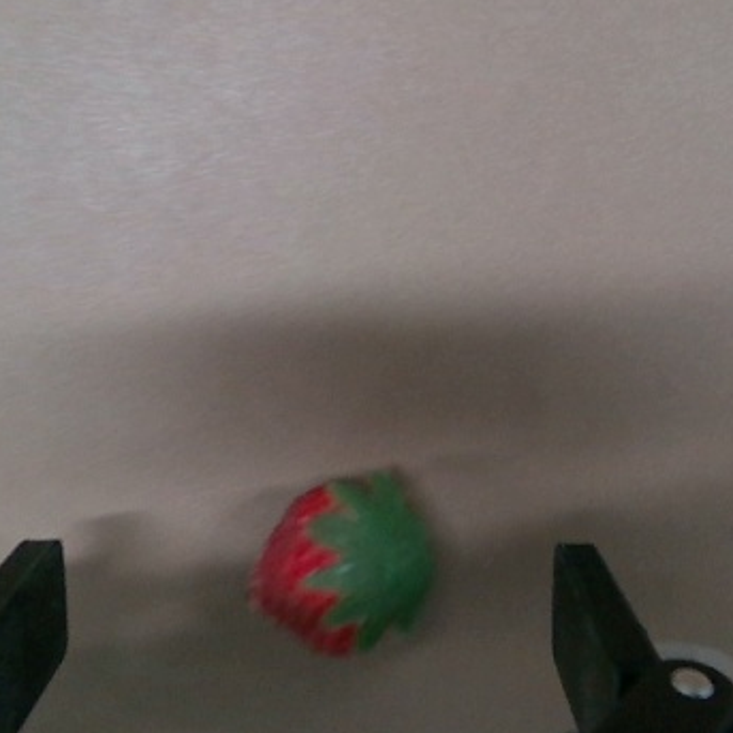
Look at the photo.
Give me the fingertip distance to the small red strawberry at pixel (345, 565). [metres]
About 0.016 metres from the small red strawberry at pixel (345, 565).
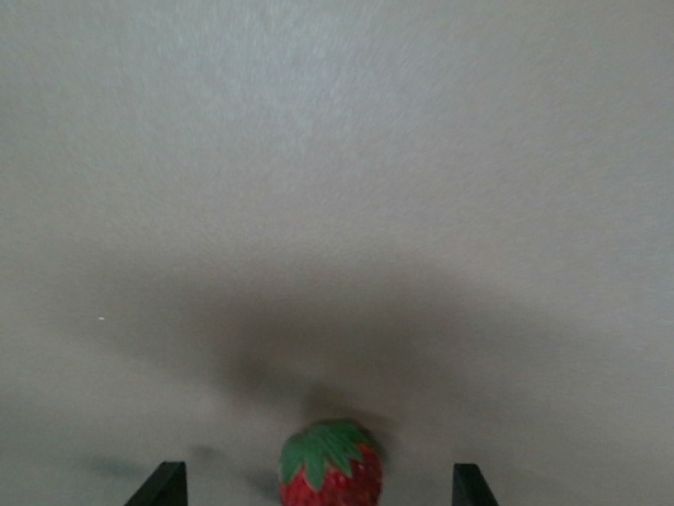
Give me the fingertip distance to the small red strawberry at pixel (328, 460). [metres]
About 0.022 metres from the small red strawberry at pixel (328, 460).
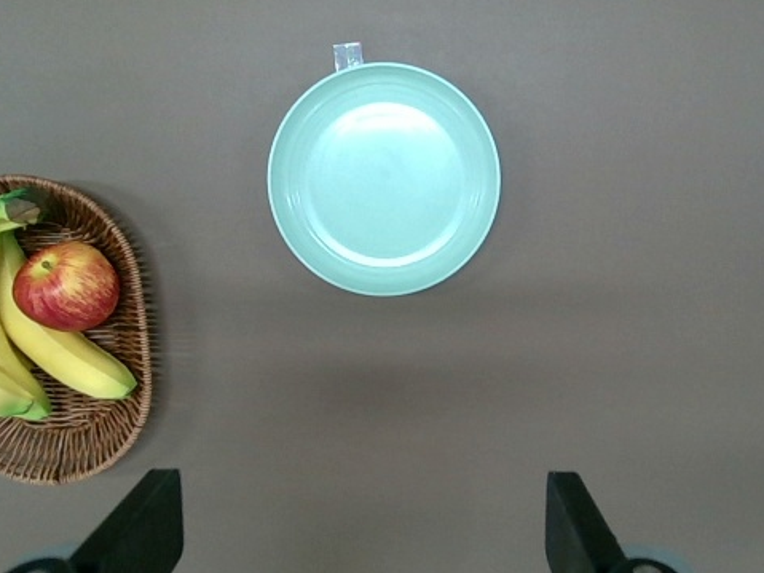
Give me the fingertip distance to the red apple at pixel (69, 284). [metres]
About 0.423 metres from the red apple at pixel (69, 284).
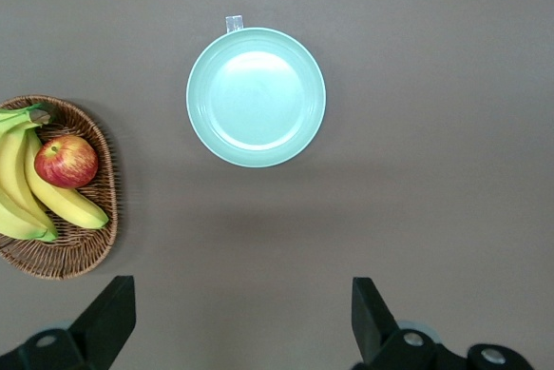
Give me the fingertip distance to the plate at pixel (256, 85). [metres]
About 0.404 metres from the plate at pixel (256, 85).
